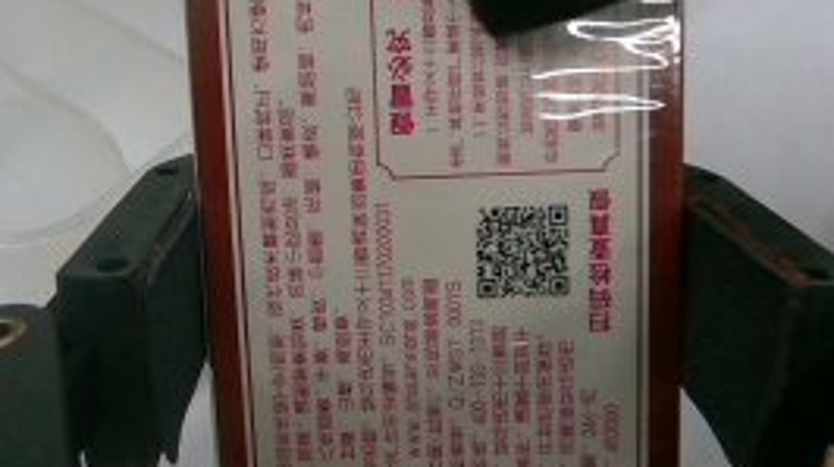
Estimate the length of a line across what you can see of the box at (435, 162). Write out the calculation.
Physical size ≈ 4.4 cm
Edges: (233, 162), (647, 162)
Apparent size = 647 - 233 = 414 px
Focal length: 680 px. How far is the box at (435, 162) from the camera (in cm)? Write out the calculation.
Distance from the camera = focal length × physical size / apparent size = 680 × 4.4 / 414 = 7.2 cm
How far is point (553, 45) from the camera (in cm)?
7.1
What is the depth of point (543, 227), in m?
0.073
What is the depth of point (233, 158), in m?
0.074
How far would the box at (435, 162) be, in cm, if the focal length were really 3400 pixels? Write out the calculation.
Distance from the camera = focal length × physical size / apparent size = 3400 × 4.4 / 414 = 36.1 cm
